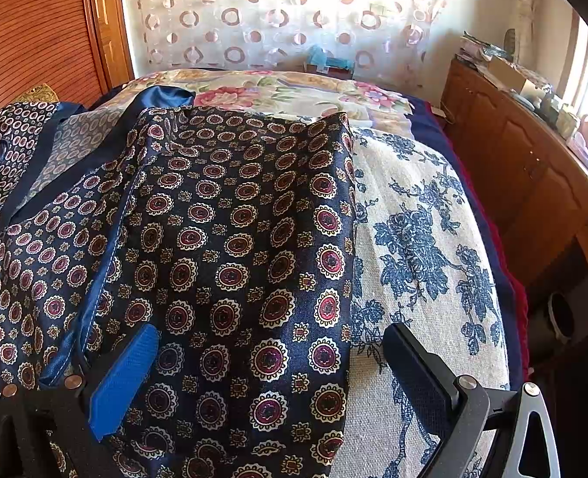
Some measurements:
The depth of the point at <305, 334> is 9.3 cm.
Between the point at <380, 302> and the point at <176, 99>, the object deeper in the scene is the point at <176, 99>.
Looking at the point at <423, 376> and the point at <427, 104>, what sits nearer the lens is the point at <423, 376>.
In camera coordinates, the point at <413, 66> has a depth of 147.6 cm.
In the real scene, the point at <309, 331> and the point at <413, 66> are separated by 204.0 cm, point to point.
The point at <309, 331> appears at a camera distance of 9.4 cm.
The estimated distance from the point at <305, 334> to the point at <423, 376> is 4.5 cm.
